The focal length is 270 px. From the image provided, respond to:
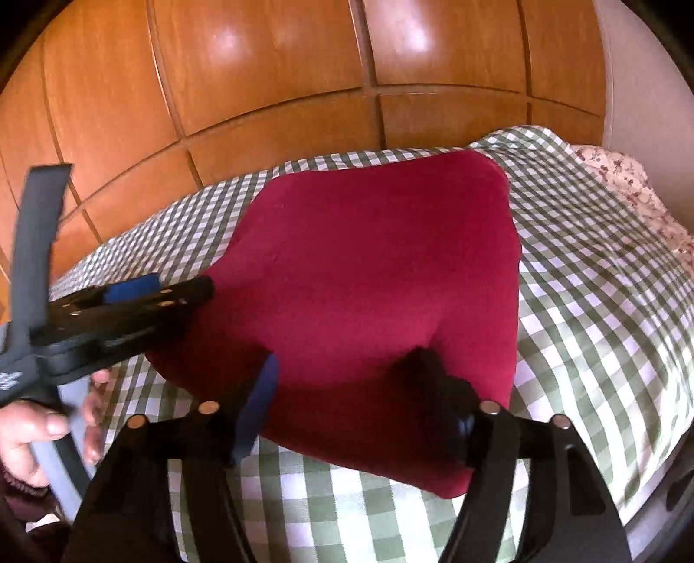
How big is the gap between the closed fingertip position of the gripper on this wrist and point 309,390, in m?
0.027

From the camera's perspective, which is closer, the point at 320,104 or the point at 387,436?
the point at 387,436

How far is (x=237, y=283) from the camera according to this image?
151mm

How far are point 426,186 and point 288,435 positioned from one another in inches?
7.13

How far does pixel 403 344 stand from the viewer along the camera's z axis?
11.1cm

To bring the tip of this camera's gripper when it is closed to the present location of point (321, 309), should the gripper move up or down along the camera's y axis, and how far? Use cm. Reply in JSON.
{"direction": "up", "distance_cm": 2.8}

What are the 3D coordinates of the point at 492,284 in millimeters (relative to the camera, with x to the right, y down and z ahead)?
(73, -3, 119)

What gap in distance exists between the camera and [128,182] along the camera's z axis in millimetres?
441

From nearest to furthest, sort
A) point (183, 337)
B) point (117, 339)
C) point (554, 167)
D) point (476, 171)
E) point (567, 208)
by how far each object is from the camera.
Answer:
1. point (117, 339)
2. point (183, 337)
3. point (476, 171)
4. point (567, 208)
5. point (554, 167)

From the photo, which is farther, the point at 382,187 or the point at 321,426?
the point at 382,187

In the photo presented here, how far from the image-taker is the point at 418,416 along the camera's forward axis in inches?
3.68

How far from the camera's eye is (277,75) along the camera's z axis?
370 mm

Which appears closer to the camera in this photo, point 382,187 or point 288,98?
point 382,187

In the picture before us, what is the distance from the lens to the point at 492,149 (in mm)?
427

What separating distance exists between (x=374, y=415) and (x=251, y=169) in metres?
0.543

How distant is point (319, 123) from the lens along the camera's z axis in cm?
45.4

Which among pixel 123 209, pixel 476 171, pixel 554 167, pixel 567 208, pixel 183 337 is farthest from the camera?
pixel 123 209

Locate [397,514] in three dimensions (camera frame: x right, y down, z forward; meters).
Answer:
(0.027, 0.114, 0.099)

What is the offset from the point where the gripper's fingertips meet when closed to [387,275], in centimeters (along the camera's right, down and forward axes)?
(2.0, -4.4, 0.1)

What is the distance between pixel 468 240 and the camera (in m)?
0.136

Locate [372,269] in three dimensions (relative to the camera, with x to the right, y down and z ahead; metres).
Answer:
(0.014, -0.011, 0.135)

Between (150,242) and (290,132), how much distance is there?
0.344m

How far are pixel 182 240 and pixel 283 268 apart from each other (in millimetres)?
302

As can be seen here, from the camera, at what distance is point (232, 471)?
12.8 cm

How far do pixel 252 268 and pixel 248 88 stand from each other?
45.1 cm

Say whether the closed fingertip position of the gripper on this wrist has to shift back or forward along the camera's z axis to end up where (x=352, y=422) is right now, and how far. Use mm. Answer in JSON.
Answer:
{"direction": "back", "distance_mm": 31}

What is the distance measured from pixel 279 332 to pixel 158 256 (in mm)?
349
